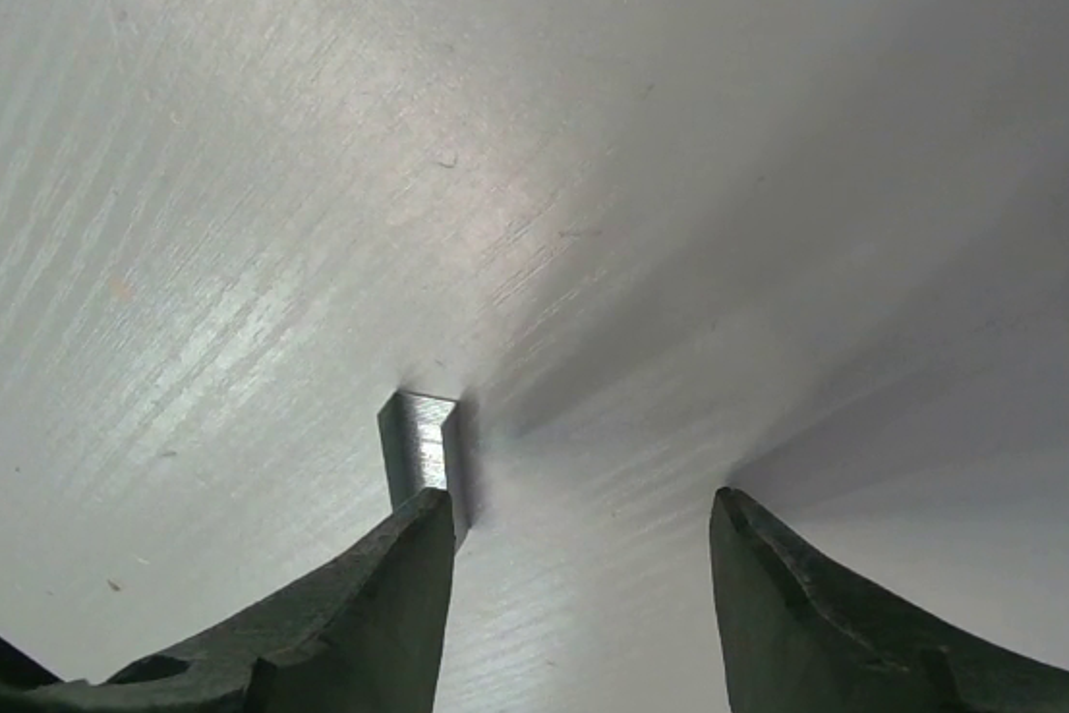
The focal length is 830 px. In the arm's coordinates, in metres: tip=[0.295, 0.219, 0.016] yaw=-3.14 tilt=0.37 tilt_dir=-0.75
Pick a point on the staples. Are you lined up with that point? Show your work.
Staples: at (428, 447)
Going straight down, the gripper lands at: (592, 476)
Gap right in the picture ≈ -0.033 m
Gap up in the picture ≈ 0.001 m
Picture right, in the arm's axes = (cos(yaw), sin(yaw)) = (cos(-3.14), sin(-3.14)) = (-1.000, -0.002)
Picture up, in the arm's axes = (-sin(yaw), cos(yaw)) = (0.002, -1.000)
Move = gap right × picture right + gap up × picture up = -0.033 × (-1.000, -0.002) + 0.001 × (0.002, -1.000) = (0.033, -0.001) m
Goal = tip + move = (0.295, 0.219) + (0.033, -0.001) = (0.328, 0.218) m
Length of the move = √(0.033² + (-0.001)²) = 0.033 m
Lined up (within 0.02 m)? 0.033 ≥ 0.02, so no
